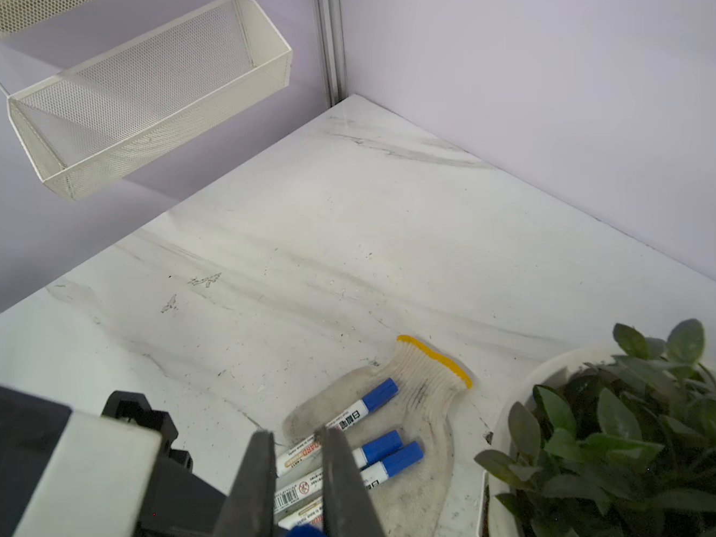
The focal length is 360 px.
In the depth comparison of the point at [318, 48] and the point at [507, 391], the closer one is the point at [507, 391].
Ranking the point at [558, 392] and the point at [467, 100] by depth, the farther comes out as the point at [467, 100].
The estimated depth of the point at [317, 199] from the camera is 53.6cm.
The distance between the lens and the point at [303, 357] is 40.1cm.
The camera sees the point at [315, 68] at a depth of 65.0cm.
A straight line from the point at [467, 100] to the point at [317, 199] would be 23.8cm long.
The actual distance between the point at [303, 357] and the point at [315, 68] is close to 50.5cm.
